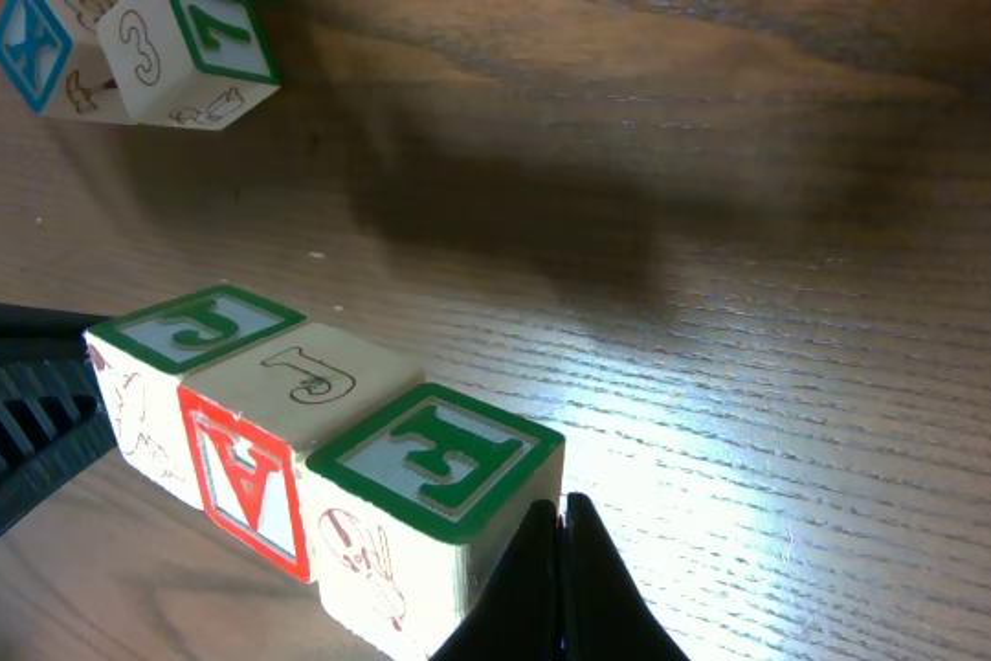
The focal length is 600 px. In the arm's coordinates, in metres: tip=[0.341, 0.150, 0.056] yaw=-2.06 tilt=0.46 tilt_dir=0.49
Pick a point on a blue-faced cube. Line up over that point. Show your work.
Blue-faced cube: at (44, 44)
Spot straight below the gripper: (642, 421)
Offset right in the picture ≈ -0.171 m
Offset up in the picture ≈ 0.103 m
Picture right, in the arm's axes = (cos(yaw), sin(yaw)) = (cos(-2.06), sin(-2.06)) = (-0.470, -0.883)
Picture up, in the arm's axes = (-sin(yaw), cos(yaw)) = (0.883, -0.470)
Move = offset right × picture right + offset up × picture up = -0.171 × (-0.470, -0.883) + 0.103 × (0.883, -0.470) = (0.171, 0.103) m
Goal = tip + move = (0.341, 0.150) + (0.171, 0.103) = (0.512, 0.253) m
Length of the move = √(0.171² + 0.103²) = 0.200 m
Lined up already (within 0.02 m)? 0.200 ≥ 0.02, so no
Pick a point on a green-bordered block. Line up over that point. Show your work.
Green-bordered block: at (164, 342)
Spot straight below the gripper: (642, 421)
Offset right in the picture ≈ -0.073 m
Offset up in the picture ≈ 0.029 m
Picture right, in the arm's axes = (cos(yaw), sin(yaw)) = (cos(-2.06), sin(-2.06)) = (-0.470, -0.883)
Picture up, in the arm's axes = (-sin(yaw), cos(yaw)) = (0.883, -0.470)
Move = offset right × picture right + offset up × picture up = -0.073 × (-0.470, -0.883) + 0.029 × (0.883, -0.470) = (0.060, 0.051) m
Goal = tip + move = (0.341, 0.150) + (0.060, 0.051) = (0.401, 0.201) m
Length of the move = √(0.060² + 0.051²) = 0.079 m
Lined up already (within 0.02 m)? 0.079 ≥ 0.02, so no
